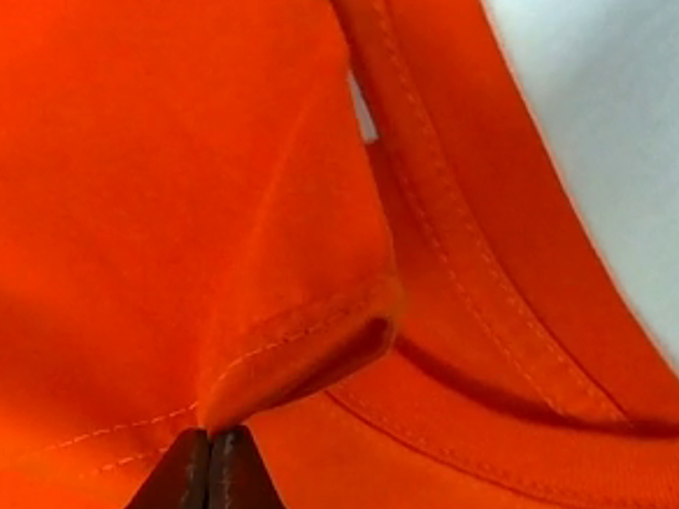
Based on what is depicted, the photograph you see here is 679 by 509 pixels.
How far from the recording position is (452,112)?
7.62 inches

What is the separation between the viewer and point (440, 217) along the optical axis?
7.84 inches

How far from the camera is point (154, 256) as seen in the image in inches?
8.49

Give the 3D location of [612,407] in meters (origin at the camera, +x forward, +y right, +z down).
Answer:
(0.203, 0.059, 0.034)

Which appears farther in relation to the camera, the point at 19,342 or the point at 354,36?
the point at 19,342

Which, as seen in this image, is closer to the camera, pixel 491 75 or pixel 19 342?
pixel 491 75

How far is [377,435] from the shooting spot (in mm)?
216

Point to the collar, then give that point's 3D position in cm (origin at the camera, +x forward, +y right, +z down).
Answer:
[524,396], at (20.8, 4.1, 3.2)

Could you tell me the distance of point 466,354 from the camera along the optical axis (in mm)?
208

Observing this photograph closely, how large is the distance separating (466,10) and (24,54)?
9.9cm

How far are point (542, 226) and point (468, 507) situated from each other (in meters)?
0.068

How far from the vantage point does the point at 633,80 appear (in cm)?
18.7

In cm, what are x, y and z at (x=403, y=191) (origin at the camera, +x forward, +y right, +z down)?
(19.9, 1.3, -1.3)

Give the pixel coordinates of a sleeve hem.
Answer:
(268,335)

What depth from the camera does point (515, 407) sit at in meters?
0.209

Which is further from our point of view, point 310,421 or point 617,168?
point 310,421

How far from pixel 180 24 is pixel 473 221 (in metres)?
0.076

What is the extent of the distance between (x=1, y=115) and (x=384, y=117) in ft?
0.297

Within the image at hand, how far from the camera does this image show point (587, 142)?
192mm
